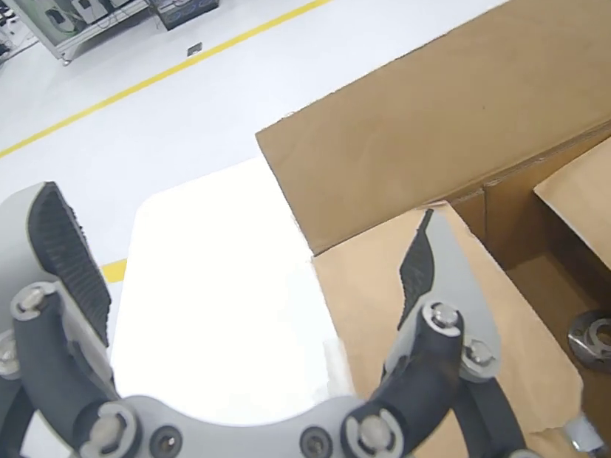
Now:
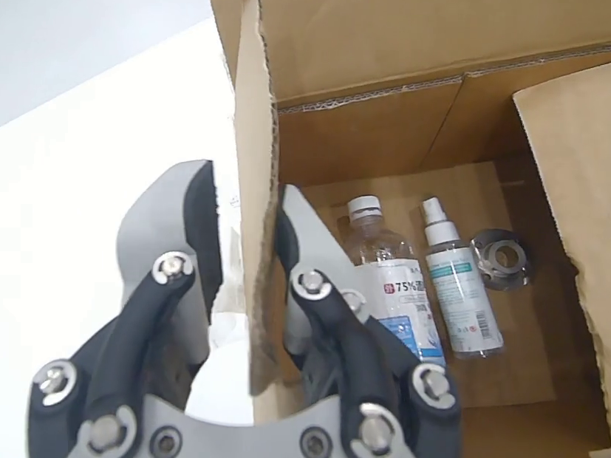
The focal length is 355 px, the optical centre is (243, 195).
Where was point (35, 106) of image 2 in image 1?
[179, 173]
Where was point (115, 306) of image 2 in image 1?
[252, 354]
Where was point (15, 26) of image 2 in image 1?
[176, 109]
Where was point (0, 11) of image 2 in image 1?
[166, 96]
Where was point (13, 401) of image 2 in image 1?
hidden
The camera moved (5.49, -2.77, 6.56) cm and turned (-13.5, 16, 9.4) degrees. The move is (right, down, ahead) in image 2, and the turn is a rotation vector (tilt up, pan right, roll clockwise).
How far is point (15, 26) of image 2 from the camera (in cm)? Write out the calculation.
Same point in image 1: (176, 109)
Lens distortion: too large to triangulate
Depth ~ 161.8 cm
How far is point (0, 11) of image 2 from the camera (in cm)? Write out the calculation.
Same point in image 1: (166, 96)
Lens distortion: too large to triangulate
Depth ~ 169.1 cm
